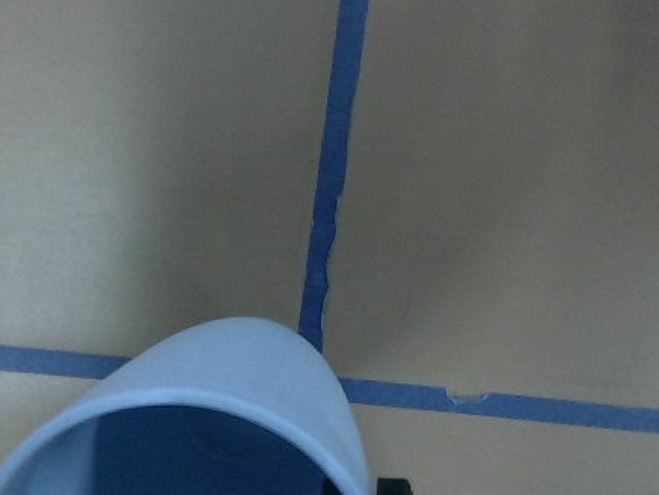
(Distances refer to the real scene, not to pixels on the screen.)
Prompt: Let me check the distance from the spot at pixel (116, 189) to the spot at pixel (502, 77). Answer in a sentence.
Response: I get 5.4 inches.

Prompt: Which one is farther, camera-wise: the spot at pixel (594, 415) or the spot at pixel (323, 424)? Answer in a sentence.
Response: The spot at pixel (594, 415) lies farther out.

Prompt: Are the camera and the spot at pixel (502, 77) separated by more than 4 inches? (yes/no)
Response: Yes

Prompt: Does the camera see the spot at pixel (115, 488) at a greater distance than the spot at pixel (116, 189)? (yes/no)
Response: No

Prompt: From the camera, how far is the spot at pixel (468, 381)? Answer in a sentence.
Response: I'd say 10.2 inches.

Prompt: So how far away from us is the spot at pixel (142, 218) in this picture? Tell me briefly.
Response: 9.6 inches from the camera.

